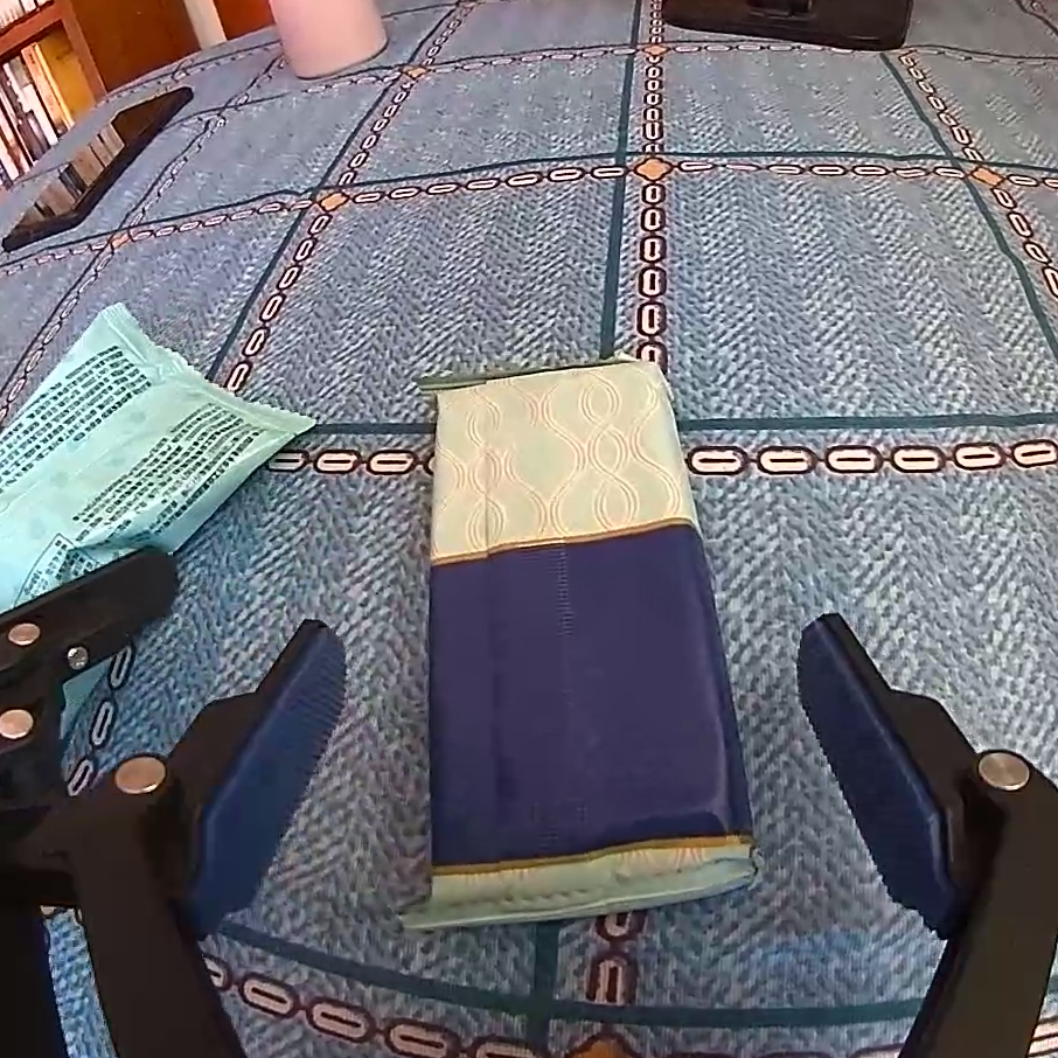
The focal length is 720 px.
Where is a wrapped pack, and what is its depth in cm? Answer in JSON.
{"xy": [577, 646], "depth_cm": 12.2}
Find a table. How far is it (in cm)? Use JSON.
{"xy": [927, 318], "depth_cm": 17.9}
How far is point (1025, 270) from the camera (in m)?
0.184
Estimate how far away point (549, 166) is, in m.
0.255
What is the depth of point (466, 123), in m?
0.296
